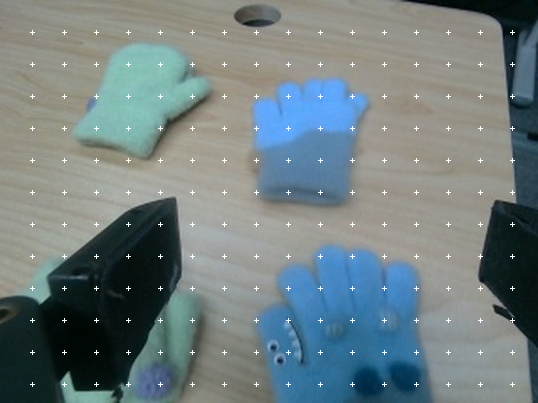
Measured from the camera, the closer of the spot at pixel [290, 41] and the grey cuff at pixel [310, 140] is the grey cuff at pixel [310, 140].
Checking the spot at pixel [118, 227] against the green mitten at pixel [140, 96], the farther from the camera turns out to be the green mitten at pixel [140, 96].
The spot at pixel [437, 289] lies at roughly 19.7 cm from the camera.
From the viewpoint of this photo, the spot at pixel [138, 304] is 7.5 cm away.
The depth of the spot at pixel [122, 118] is 26.4 cm.
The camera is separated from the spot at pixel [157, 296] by 8.3 cm.
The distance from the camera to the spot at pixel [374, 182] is 24.5 cm.
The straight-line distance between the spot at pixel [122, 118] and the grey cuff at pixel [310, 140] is 13.4 cm.
